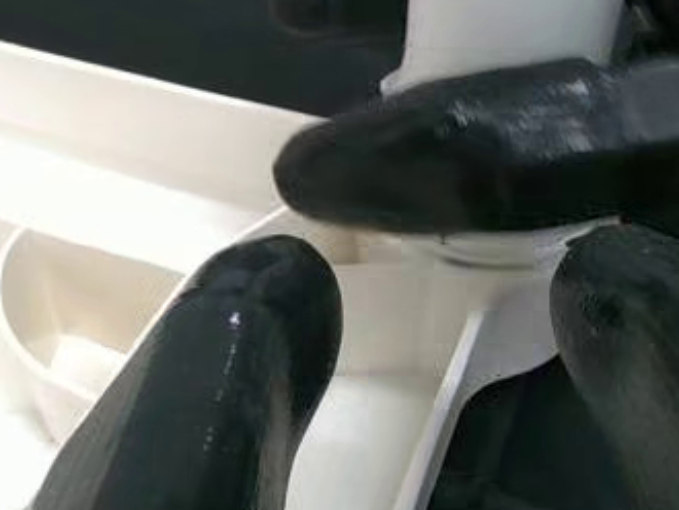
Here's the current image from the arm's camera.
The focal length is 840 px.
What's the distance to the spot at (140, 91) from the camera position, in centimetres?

~20.7 cm

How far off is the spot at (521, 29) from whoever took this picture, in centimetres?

~13.7 cm

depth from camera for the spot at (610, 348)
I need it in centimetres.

~8.3 cm

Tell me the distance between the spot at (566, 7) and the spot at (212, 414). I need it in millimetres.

~98 mm

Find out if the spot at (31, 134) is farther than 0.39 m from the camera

no

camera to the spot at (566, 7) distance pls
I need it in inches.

~5.3 in

